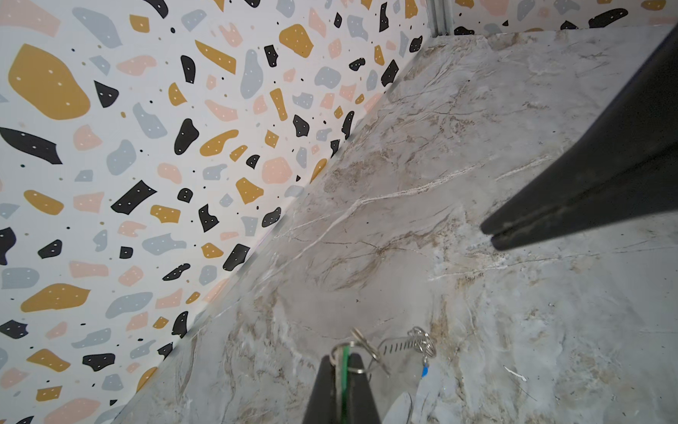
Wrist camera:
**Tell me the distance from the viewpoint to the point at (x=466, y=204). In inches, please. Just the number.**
14.0

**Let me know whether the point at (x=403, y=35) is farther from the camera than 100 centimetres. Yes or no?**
No

